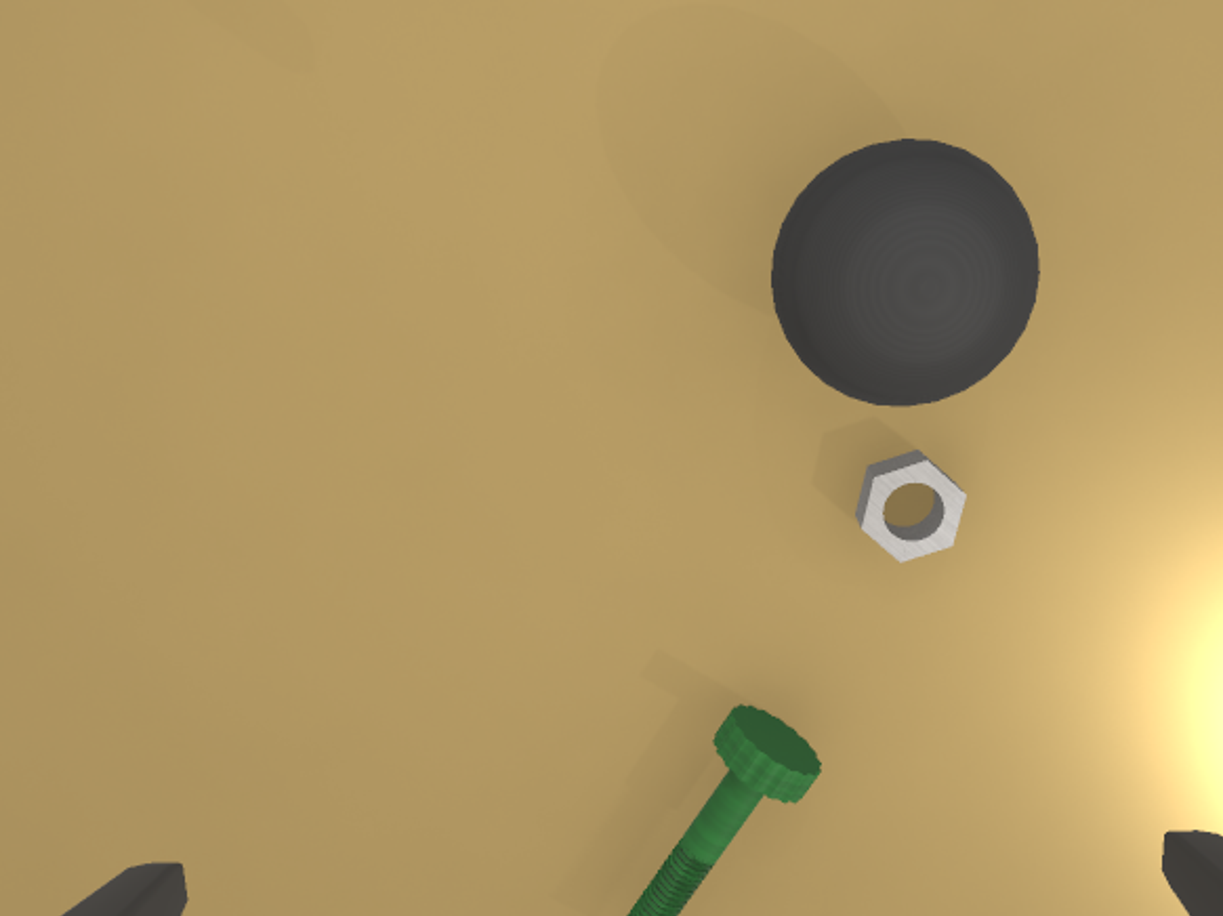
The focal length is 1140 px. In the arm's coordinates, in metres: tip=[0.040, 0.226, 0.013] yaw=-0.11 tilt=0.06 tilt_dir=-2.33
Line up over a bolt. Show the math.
Bolt: at (753, 774)
Spot straight below the gripper: (685, 533)
Gap right in the image ≈ 0.011 m
Gap up in the image ≈ -0.038 m
Image right, in the arm's axes = (cos(yaw), sin(yaw)) = (cos(-0.11), sin(-0.11)) = (0.994, -0.110)
Image up, in the arm's axes = (-sin(yaw), cos(yaw)) = (0.110, 0.994)
Move = gap right · image right + gap up · image up = 0.011 · (0.994, -0.110) + (-0.038) · (0.110, 0.994) = (0.007, -0.039) m
New position = tip + move = (0.040, 0.226) + (0.007, -0.039) = (0.047, 0.187) m
Distance to move = √(0.007² + (-0.039)²) = 0.040 m
Lined up to begin with (within 0.02 m)? 0.040 ≥ 0.02, so no
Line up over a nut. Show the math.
Nut: at (917, 534)
Spot straight below the gripper: (685, 533)
Gap right in the image ≈ 0.040 m
Gap up in the image ≈ 0.000 m
Image right, in the arm's axes = (cos(yaw), sin(yaw)) = (cos(-0.11), sin(-0.11)) = (0.994, -0.110)
Image up, in the arm's axes = (-sin(yaw), cos(yaw)) = (0.110, 0.994)
Move = gap right · image right + gap up · image up = 0.040 · (0.994, -0.110) + 0.000 · (0.110, 0.994) = (0.040, -0.004) m
New position = tip + move = (0.040, 0.226) + (0.040, -0.004) = (0.080, 0.222) m
Distance to move = √(0.040² + (-0.004)²) = 0.040 m
Lined up to begin with (within 0.02 m)? 0.040 ≥ 0.02, so no
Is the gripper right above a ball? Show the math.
Ball: at (904, 272)
Spot straight below the gripper: (685, 533)
Gap right in the image ≈ 0.031 m
Gap up in the image ≈ 0.049 m
Image right, in the arm's axes = (cos(yaw), sin(yaw)) = (cos(-0.11), sin(-0.11)) = (0.994, -0.110)
Image up, in the arm's axes = (-sin(yaw), cos(yaw)) = (0.110, 0.994)
Move = gap right · image right + gap up · image up = 0.031 · (0.994, -0.110) + 0.049 · (0.110, 0.994) = (0.036, 0.045) m
New position = tip + move = (0.040, 0.226) + (0.036, 0.045) = (0.076, 0.271) m
Distance to move = √(0.036² + 0.045²) = 0.058 m
Lined up (within 0.02 m)? 0.058 ≥ 0.02, so no
